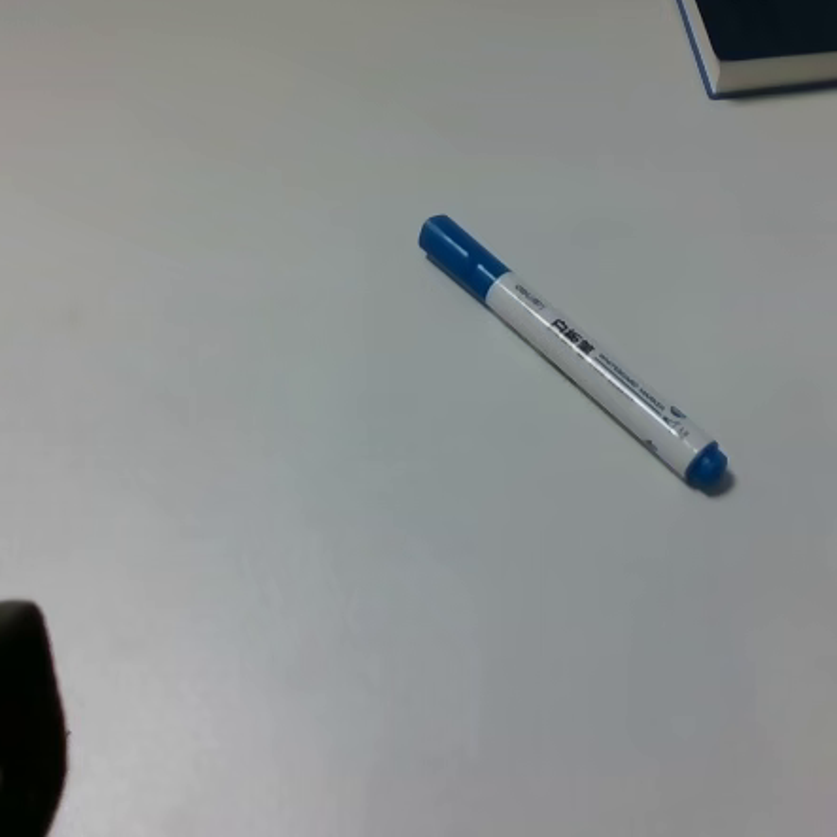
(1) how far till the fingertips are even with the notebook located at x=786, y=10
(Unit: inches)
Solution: Around 15.6 in forward.
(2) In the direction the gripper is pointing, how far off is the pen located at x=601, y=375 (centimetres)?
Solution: Estimated 24.9 cm.
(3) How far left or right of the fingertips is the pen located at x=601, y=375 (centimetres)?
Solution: Should be 3.6 cm to the right.
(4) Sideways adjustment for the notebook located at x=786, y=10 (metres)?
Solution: 0.122 m to the right to line up with the notebook located at x=786, y=10.
